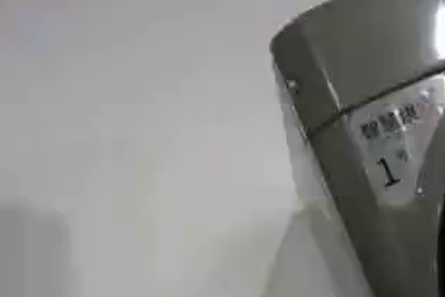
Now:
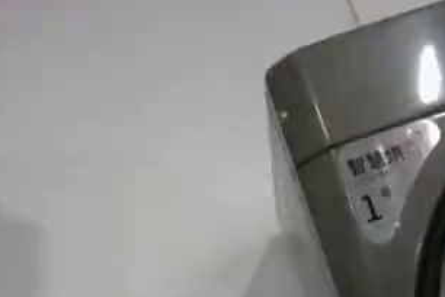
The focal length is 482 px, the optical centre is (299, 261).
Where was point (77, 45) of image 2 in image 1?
[87, 37]
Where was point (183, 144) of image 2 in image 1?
[199, 128]
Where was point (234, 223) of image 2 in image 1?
[255, 203]
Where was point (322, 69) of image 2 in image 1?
[327, 31]
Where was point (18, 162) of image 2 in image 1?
[39, 158]
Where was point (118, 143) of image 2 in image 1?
[134, 131]
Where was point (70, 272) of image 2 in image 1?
[98, 263]
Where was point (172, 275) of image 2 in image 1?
[197, 259]
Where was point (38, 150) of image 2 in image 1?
[58, 145]
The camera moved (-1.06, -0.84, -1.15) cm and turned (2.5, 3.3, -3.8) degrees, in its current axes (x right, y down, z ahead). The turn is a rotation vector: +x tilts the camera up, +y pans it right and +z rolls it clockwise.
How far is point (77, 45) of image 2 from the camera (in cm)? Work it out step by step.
Same point in image 1: (87, 37)
Lens distortion: small
Without the rotation = (87, 37) rotated by (-2.5, -3.3, 3.8) degrees = (73, 42)
Shift in x = 73 - 77 = -4 px, too small to triangulate
Depth by eye: about 151.1 cm
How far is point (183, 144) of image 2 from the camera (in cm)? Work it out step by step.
Same point in image 1: (199, 128)
Lens distortion: small
Without the rotation = (199, 128) rotated by (-2.5, -3.3, 3.8) degrees = (179, 142)
Shift in x = 179 - 183 = -4 px, too small to triangulate
Depth by eye: about 144.3 cm
